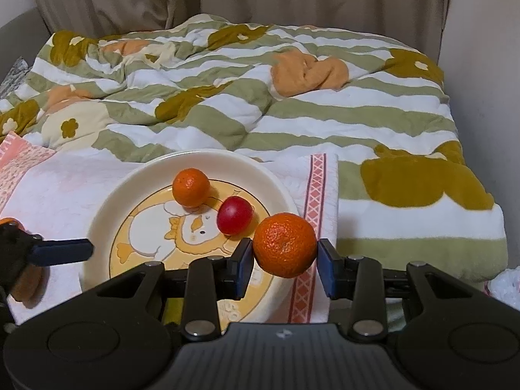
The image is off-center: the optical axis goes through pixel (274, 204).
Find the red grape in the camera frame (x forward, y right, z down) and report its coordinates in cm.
(23.9, -4.0, 3.1)
